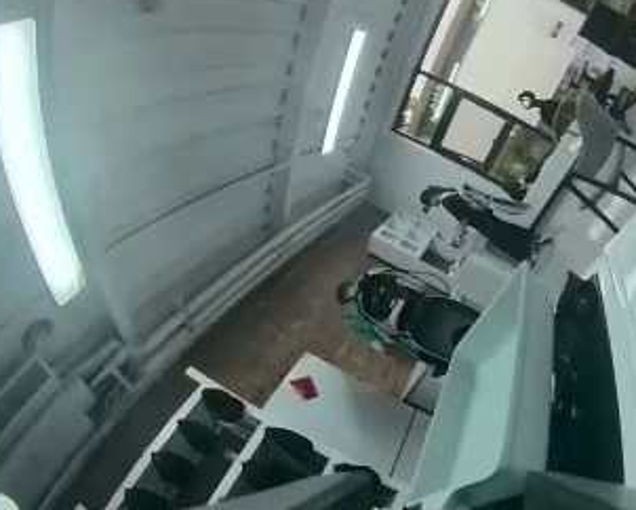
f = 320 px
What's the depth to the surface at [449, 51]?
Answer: roughly 372.4 cm
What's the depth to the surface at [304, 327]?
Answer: roughly 310.2 cm
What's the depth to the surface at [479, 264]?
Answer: roughly 302.7 cm
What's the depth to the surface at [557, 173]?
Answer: roughly 310.8 cm
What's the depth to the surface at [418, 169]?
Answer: roughly 445.7 cm
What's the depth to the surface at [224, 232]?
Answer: roughly 323.0 cm
